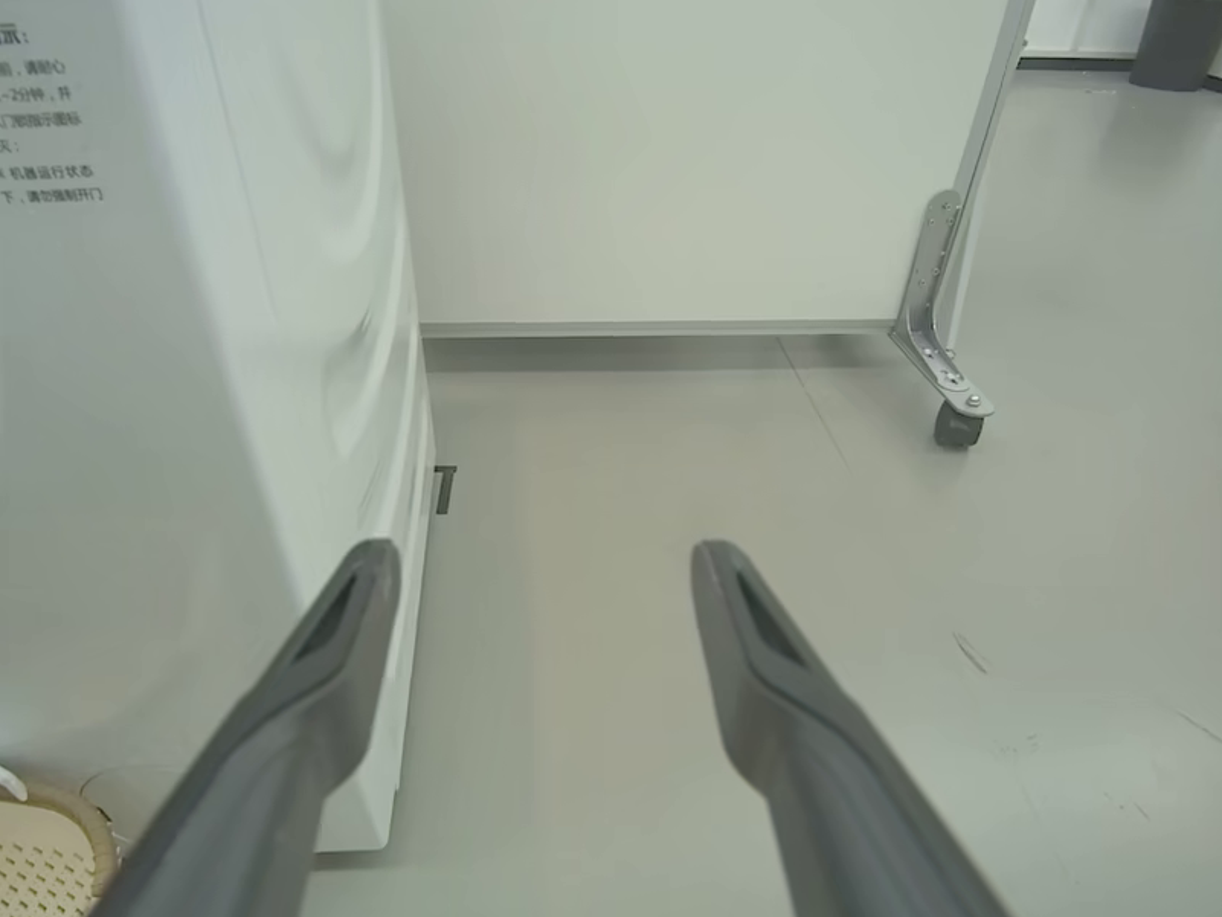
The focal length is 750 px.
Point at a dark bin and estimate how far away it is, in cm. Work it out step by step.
Location: (1190, 16)
Edge pixels: (1144, 25), (1219, 45)
Apparent span = √((1219 - 1144)² + (45 - 25)²) = 78 px
Real span ≈ 21.3 cm
Depth = focal length × real span / apparent span = 750 × 21.3 / 78 = 204.8 cm
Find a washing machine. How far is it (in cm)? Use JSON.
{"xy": [31, 148], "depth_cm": 20.2}
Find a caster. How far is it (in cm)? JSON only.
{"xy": [960, 427], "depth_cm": 79.9}
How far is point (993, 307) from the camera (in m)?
1.078
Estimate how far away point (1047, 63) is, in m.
2.359
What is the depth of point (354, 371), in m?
0.436
